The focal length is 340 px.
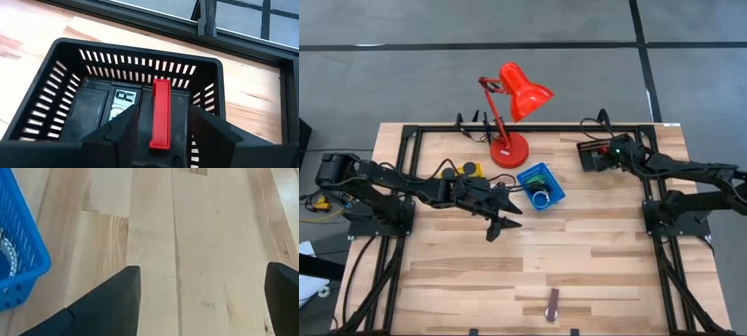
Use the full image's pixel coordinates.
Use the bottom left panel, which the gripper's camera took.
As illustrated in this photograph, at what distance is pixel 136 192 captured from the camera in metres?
0.336

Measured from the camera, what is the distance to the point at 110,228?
0.304m

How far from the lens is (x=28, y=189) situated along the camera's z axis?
0.309 metres

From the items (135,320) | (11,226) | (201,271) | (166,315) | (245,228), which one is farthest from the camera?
(245,228)

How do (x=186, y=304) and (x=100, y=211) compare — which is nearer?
(x=186, y=304)

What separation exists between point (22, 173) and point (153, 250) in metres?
0.142

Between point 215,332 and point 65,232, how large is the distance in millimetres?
149

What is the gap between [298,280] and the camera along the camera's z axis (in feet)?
0.290

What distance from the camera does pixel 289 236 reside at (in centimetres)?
35.2

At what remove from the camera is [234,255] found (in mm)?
319

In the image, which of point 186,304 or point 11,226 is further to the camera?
point 186,304

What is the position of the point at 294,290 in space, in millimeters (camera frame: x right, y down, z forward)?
(37, 10, 85)

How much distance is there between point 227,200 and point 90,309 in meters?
0.310

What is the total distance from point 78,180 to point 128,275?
0.251m

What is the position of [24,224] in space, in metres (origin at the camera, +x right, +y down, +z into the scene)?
(-0.081, -0.018, 0.224)

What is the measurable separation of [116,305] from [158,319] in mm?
194

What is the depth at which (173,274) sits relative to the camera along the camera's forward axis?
0.293 meters

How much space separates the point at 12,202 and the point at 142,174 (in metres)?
0.153

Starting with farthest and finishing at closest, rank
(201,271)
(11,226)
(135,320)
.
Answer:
(201,271) > (11,226) > (135,320)

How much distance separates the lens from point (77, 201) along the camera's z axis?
313mm

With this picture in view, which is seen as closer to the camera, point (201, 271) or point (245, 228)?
point (201, 271)

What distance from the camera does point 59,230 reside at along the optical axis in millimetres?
292

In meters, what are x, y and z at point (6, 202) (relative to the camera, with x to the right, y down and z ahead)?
(-0.102, -0.036, 0.248)
